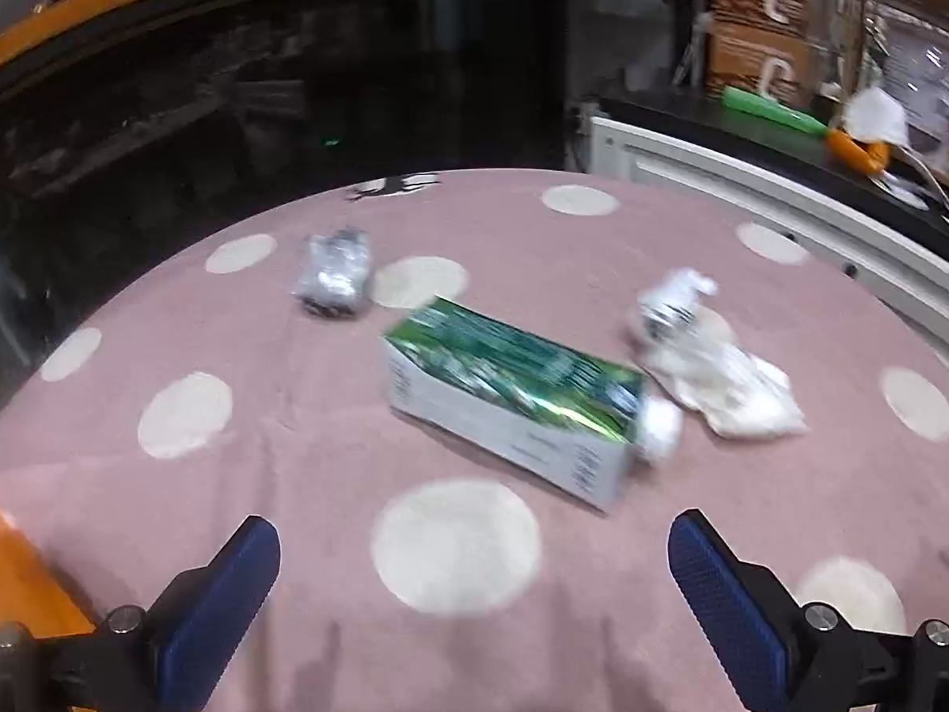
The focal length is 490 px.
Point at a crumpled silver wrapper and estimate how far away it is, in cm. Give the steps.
Location: (335, 272)
Endpoints: (328, 315), (343, 228)
Size in pixels = sqrt((343 - 328)^2 + (315 - 228)^2) = 88 px
True size: about 5.8 cm
Distance = focal length * true size / size in pixels = 490 * 5.8 / 88 = 32.3 cm
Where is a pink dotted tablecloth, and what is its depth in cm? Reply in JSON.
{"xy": [315, 451], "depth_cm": 23.7}
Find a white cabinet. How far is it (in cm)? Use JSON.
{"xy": [869, 260], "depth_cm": 44.5}
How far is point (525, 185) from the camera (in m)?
0.464
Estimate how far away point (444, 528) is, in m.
0.203
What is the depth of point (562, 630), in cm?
16.7
